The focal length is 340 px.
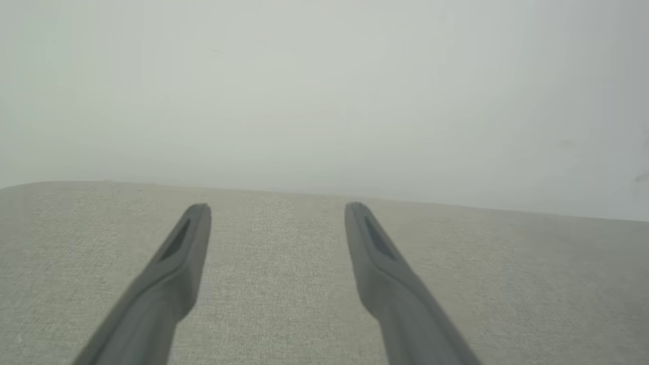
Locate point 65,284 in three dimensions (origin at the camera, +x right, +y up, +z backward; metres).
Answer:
(-0.218, -0.086, -0.263)

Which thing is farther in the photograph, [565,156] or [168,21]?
[565,156]

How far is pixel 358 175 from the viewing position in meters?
0.656

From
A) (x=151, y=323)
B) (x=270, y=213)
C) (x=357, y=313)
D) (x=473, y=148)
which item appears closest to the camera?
(x=151, y=323)

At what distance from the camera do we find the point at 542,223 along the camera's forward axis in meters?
0.492

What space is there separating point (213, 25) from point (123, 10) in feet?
0.449

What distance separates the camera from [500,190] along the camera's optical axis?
707 mm

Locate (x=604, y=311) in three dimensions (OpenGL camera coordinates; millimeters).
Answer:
(257, -119, -330)

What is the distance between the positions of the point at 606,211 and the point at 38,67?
1.115m

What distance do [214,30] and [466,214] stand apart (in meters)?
0.458

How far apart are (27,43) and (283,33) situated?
408 mm

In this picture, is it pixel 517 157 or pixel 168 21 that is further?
pixel 517 157

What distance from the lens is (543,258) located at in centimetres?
40.2

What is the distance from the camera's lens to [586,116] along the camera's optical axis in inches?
25.97

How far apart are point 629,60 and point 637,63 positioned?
17mm

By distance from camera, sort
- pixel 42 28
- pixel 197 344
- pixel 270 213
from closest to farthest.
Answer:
pixel 197 344, pixel 270 213, pixel 42 28

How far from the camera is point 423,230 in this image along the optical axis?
0.423 m

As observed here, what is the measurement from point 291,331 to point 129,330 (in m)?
0.215

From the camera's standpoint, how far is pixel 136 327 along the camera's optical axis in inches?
2.42

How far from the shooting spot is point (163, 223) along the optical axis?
36.4 centimetres

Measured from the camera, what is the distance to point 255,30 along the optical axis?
526 millimetres

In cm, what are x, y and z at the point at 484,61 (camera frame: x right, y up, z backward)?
(26.2, 20.1, -59.4)

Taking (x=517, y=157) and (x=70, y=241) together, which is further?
(x=517, y=157)
